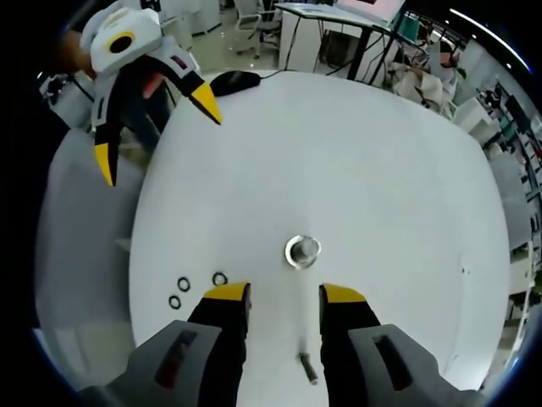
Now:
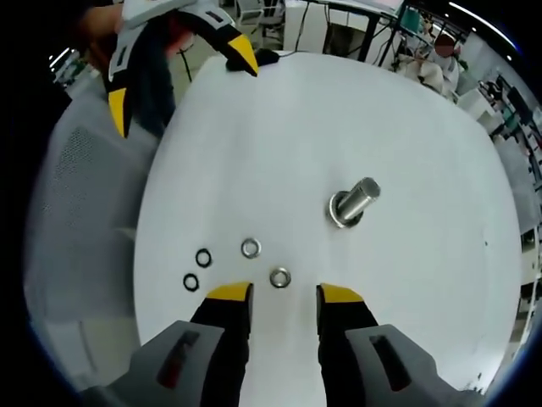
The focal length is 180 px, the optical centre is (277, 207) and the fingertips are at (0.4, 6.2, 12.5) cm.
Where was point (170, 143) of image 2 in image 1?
[156, 173]
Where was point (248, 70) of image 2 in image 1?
[212, 119]
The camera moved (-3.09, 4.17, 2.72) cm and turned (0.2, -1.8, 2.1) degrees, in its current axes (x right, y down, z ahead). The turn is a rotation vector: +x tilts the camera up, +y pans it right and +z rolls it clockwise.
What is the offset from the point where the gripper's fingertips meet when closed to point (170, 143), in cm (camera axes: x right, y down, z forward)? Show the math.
Same point in image 1: (156, 173)
Lens distortion: too large to triangulate
Depth: about 20.8 cm
Right of the camera: about -14.8 cm
Down from the camera: about -8.9 cm
Offset = (right, down, depth) - fingertips = (-14.8, -8.9, 20.8) - (0.4, 6.2, 12.5) = (-15.2, -15.1, 8.3) cm
Is that point where the fingertips would close? no
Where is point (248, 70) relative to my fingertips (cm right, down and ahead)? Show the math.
Same point in image 1: (212, 119)
Lens distortion: too large to triangulate
Depth: about 14.1 cm
Right of the camera: about -2.9 cm
Down from the camera: about -13.7 cm
Offset = (right, down, depth) - fingertips = (-2.9, -13.7, 14.1) - (0.4, 6.2, 12.5) = (-3.3, -19.9, 1.6) cm
Is that point where the fingertips would close? no
